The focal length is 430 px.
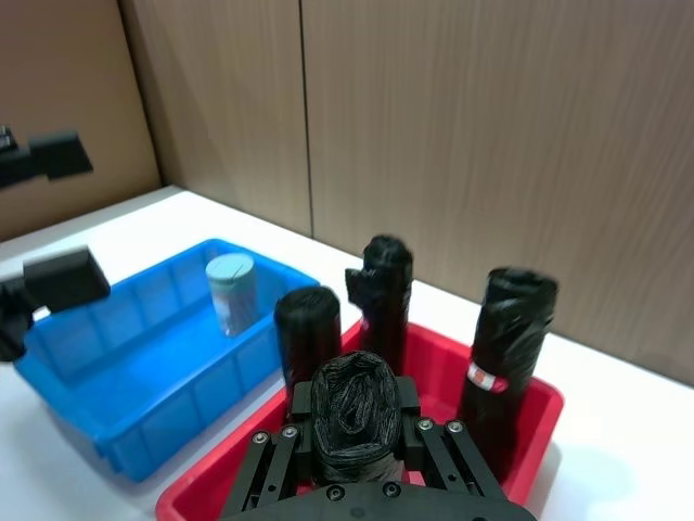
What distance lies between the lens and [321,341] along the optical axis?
0.258m

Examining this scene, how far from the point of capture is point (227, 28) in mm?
587

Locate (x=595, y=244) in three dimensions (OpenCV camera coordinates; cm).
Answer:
(24.4, -1.6, 41.3)

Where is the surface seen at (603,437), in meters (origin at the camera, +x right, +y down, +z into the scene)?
(0.224, 0.153, 0.366)

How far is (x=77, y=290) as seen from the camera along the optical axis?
0.135 m

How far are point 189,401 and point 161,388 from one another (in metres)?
0.091

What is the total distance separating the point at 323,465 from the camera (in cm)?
13.4

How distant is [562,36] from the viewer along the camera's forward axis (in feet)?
1.176

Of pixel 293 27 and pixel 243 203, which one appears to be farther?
pixel 243 203

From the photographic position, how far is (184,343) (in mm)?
465

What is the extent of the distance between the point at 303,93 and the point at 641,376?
1.654ft

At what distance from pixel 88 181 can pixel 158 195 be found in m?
0.118

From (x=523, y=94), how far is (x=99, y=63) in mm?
665

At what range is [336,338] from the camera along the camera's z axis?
267 mm

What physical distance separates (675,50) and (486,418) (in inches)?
12.16

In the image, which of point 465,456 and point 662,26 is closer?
point 465,456

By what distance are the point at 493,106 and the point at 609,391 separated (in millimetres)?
299

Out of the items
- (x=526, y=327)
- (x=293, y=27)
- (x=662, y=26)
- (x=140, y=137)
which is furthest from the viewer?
(x=140, y=137)

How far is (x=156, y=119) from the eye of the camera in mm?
784

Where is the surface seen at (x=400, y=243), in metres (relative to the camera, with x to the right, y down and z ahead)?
(0.042, -0.013, 0.325)

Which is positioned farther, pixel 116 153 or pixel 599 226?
pixel 116 153

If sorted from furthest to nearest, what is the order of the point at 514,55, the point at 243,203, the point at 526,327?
the point at 243,203, the point at 514,55, the point at 526,327

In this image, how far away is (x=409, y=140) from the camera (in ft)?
1.613
